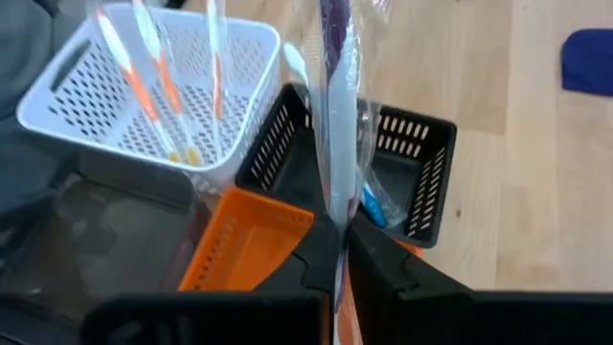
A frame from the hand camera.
**Question:** What distance is the orange basket at (244, 243) from the camera at?
**Answer:** 274 mm from the camera.

**Question:** camera to the spot at pixel (401, 217) longer than camera to the spot at pixel (220, 125)?
**Answer:** no

**Question:** How far away from the viewer does the spot at pixel (106, 112) sit?
**Answer:** That's 325 mm.

